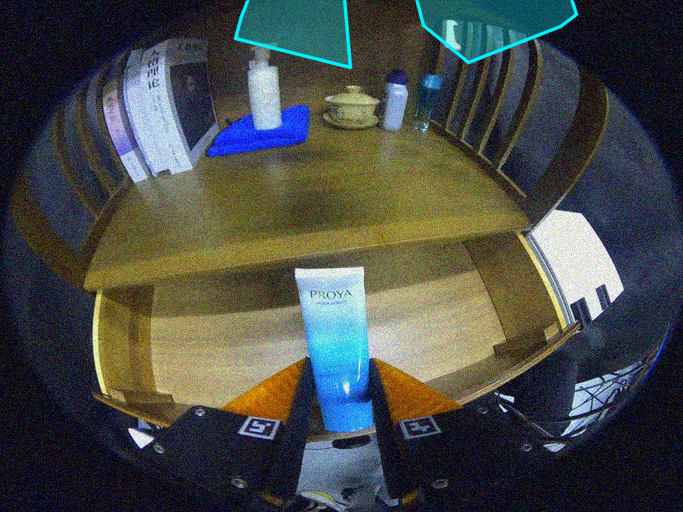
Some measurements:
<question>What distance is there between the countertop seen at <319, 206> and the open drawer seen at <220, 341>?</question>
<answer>210mm</answer>
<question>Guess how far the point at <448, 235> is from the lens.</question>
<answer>194mm</answer>
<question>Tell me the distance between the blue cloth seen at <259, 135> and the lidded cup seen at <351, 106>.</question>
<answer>138mm</answer>
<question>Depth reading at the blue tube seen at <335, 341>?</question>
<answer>117mm</answer>
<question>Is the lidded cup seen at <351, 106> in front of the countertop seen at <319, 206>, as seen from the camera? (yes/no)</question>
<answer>No</answer>
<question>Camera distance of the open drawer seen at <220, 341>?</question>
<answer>232mm</answer>
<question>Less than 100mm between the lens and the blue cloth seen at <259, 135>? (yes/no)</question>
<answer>No</answer>
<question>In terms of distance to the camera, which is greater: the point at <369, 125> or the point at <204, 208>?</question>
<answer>The point at <369, 125></answer>
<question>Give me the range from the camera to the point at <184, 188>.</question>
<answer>220mm</answer>
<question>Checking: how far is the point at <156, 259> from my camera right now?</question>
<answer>163mm</answer>
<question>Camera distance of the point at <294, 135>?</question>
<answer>269mm</answer>
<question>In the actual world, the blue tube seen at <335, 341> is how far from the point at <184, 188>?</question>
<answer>255mm</answer>
